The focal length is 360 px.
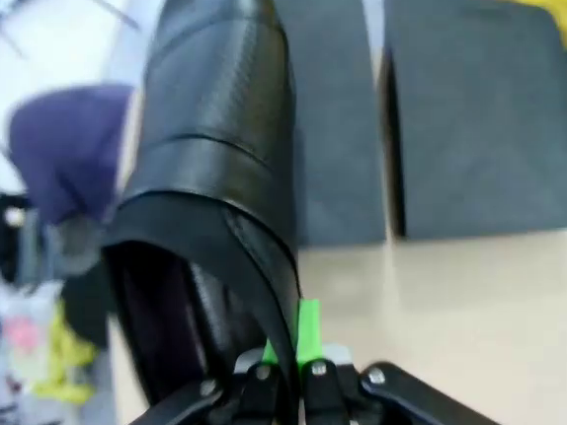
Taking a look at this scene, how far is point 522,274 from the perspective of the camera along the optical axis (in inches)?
13.02

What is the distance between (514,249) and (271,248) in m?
0.348

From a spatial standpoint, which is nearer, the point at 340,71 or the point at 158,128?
the point at 158,128

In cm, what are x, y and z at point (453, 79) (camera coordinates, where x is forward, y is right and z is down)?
(29.7, 15.9, -12.7)

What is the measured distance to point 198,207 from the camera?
0.099m

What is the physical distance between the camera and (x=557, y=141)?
283mm

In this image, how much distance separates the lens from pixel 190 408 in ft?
0.292

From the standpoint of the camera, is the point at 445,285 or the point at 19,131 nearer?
the point at 445,285

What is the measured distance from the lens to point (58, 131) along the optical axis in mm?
698

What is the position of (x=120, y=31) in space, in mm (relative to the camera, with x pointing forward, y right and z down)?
(1704, -924, -1030)

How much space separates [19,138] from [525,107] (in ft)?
3.185

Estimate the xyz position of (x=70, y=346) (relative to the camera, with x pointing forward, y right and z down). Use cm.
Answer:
(118.7, -85.4, 52.6)

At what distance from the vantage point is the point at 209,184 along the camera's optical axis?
0.102 meters

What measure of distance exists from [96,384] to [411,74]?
5.158 ft

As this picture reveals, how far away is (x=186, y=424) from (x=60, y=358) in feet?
4.816

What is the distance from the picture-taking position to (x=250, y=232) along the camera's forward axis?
104 millimetres

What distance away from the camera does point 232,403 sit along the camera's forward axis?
9.5cm

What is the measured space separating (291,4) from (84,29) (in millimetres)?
2141

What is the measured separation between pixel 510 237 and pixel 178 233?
375mm

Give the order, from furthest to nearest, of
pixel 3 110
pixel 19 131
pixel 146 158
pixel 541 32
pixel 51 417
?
pixel 3 110 > pixel 51 417 > pixel 19 131 > pixel 541 32 > pixel 146 158

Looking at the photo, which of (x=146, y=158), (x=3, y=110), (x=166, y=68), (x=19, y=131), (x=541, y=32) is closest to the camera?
(x=146, y=158)

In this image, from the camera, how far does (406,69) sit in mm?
302
